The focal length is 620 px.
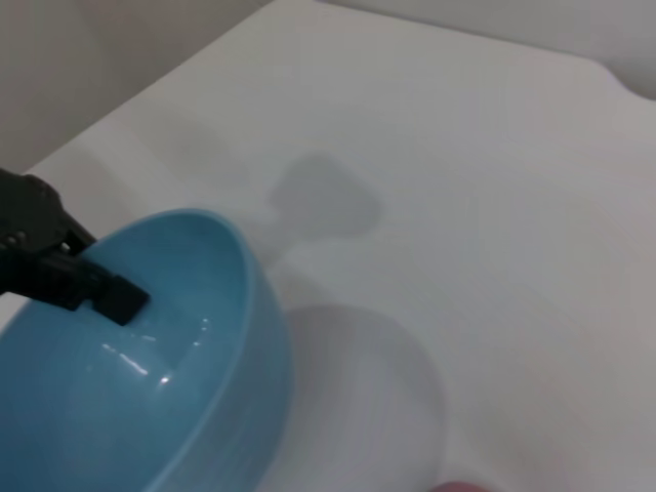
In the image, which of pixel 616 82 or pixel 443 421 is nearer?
pixel 443 421

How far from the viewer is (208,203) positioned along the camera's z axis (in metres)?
0.474

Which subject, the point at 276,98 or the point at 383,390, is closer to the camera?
the point at 383,390

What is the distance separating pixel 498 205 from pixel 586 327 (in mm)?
100

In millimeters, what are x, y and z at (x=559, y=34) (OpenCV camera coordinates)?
(154, -147, 431)

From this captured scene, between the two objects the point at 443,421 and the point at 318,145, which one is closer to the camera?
the point at 443,421

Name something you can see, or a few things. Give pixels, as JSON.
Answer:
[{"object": "peach", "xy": [458, 486]}]

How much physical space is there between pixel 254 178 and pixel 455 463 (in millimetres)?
270

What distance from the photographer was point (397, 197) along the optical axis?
41.1 centimetres

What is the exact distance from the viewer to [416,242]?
37.9cm

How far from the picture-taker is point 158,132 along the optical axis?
0.564 m

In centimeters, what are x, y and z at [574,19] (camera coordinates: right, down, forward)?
(15.7, -14.9, 41.0)

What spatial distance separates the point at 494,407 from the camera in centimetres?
29.4

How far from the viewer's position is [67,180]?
0.568 metres

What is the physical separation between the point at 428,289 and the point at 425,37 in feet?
0.849

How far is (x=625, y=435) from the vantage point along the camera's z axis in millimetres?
268

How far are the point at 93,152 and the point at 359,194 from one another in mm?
294

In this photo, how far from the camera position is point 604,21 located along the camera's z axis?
1.287 ft
